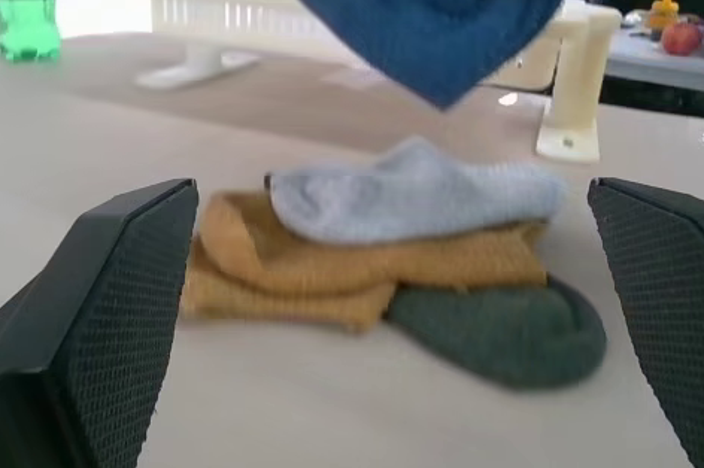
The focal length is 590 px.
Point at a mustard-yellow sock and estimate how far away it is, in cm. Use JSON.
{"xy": [312, 264], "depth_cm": 24.2}
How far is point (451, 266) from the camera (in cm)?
24.7
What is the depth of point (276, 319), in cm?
23.4
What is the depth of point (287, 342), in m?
0.222
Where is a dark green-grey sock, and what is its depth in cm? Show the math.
Pixel: (504, 333)
Endpoints: (415, 341), (604, 331)
Span in pixels = √((604 − 415)² + (341 − 331)²) = 189 px
True span ≈ 7.3 cm
Depth = focal length × true span / span in pixels = 590 × 7.3 / 189 = 22.8 cm
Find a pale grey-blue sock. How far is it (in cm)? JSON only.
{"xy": [415, 198], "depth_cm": 28.1}
